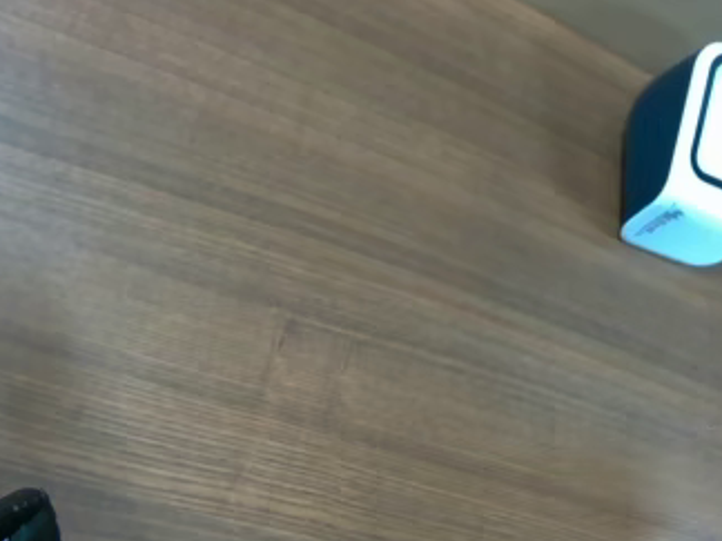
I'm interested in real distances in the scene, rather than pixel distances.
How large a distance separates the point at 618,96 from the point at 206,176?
0.313 metres

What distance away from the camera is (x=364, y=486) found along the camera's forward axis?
0.362 metres

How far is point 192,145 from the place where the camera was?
38.5cm

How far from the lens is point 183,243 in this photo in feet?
1.203

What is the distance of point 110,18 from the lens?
1.278 ft

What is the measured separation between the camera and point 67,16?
382mm

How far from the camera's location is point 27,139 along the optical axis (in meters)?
0.355

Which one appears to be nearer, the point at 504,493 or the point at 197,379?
the point at 197,379

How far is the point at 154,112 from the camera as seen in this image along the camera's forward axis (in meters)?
0.383

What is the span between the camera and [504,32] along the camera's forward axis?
497 millimetres

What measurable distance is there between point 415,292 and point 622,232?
164 millimetres

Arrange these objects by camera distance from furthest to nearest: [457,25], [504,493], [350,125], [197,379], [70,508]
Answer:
[457,25]
[350,125]
[504,493]
[197,379]
[70,508]

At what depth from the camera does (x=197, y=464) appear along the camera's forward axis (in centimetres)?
33.7

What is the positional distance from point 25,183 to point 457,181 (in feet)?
0.772

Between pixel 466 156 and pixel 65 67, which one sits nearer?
pixel 65 67

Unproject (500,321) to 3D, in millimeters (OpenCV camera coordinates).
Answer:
(83, 30, 422)

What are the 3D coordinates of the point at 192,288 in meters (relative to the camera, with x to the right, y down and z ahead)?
(-0.082, 0.009, 0.362)

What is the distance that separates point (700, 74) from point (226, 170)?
0.965 feet

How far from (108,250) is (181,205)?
0.139 ft

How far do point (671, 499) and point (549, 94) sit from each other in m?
0.278

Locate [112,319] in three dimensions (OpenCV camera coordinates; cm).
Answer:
(-11.4, 2.3, 34.3)

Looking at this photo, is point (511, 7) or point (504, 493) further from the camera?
point (511, 7)

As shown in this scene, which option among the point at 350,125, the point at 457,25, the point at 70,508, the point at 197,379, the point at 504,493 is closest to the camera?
the point at 70,508
